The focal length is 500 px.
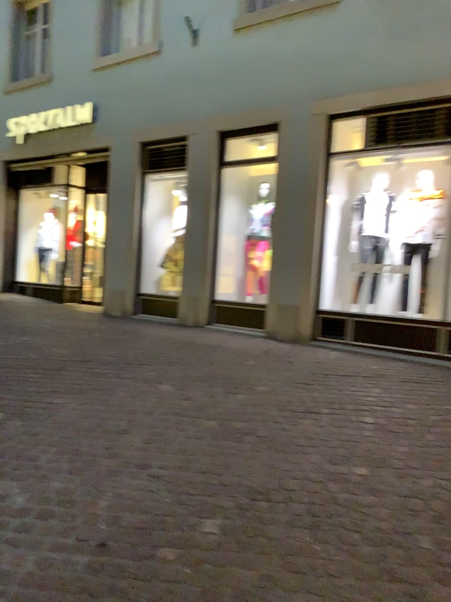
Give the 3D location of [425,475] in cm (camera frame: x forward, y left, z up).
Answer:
(271, -109, -98)

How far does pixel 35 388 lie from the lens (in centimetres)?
385

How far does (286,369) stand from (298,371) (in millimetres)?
127

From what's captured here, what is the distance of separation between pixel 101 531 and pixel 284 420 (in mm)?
1582

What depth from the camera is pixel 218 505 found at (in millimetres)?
2359

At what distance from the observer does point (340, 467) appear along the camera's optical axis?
277cm

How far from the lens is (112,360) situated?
4.73 metres

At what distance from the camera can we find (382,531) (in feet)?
7.21

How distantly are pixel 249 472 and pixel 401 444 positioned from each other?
3.39 ft

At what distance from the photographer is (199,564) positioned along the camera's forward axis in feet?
6.41

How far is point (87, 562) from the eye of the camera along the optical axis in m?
1.95

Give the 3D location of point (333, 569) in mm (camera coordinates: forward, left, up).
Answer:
(1939, -424, -1069)

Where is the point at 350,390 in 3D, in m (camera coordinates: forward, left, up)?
(4.04, -1.02, -0.78)

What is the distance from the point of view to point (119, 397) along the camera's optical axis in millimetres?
3756

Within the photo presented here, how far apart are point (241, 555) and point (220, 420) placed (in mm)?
1380

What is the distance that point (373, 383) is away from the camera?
4254mm

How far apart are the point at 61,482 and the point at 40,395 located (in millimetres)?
1322
